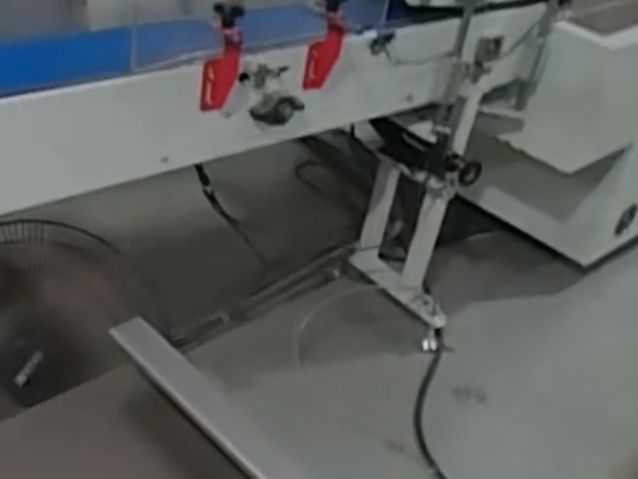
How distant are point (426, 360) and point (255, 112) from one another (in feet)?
3.452

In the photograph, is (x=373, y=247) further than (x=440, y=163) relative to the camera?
Yes

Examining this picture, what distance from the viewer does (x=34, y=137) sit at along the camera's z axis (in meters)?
1.142

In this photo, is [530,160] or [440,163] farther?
[530,160]

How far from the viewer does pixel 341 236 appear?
2488 mm

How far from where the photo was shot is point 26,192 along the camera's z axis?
119.2cm

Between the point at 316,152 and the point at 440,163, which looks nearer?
the point at 440,163

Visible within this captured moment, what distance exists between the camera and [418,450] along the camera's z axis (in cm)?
196.2

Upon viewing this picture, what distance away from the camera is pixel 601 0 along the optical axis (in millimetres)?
2289

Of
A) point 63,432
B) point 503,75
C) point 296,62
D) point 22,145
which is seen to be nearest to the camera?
point 63,432

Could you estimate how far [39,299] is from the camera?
4.954 ft

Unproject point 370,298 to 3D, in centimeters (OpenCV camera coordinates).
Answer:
(12.8, 15.1, 222.2)

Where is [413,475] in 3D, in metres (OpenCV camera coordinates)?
(0.204, 0.518, 1.910)

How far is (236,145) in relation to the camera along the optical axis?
151.5 centimetres

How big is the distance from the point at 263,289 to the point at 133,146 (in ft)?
3.785

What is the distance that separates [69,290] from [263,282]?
3.034 feet

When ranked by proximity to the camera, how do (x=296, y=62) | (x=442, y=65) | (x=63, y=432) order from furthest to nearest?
(x=442, y=65)
(x=296, y=62)
(x=63, y=432)

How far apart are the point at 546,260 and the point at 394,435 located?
112.4 cm

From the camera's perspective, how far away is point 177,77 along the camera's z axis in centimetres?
134.2

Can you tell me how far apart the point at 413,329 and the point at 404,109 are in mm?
672

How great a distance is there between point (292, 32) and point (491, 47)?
638 mm

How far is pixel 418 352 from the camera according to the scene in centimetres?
227.3

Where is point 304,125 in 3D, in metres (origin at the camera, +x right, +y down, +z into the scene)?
(-0.028, -0.205, 1.548)
